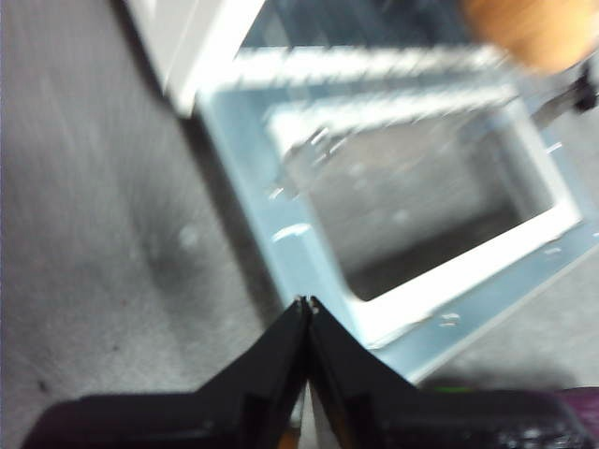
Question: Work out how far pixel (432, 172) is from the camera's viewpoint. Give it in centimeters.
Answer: 32.6

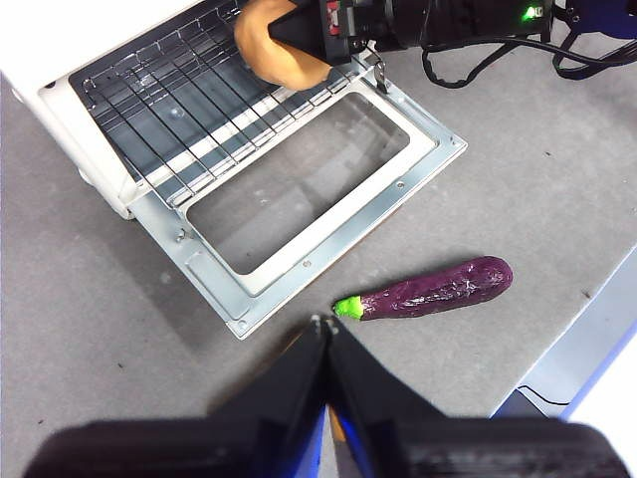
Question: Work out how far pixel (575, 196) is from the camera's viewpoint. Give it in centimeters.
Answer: 48.6

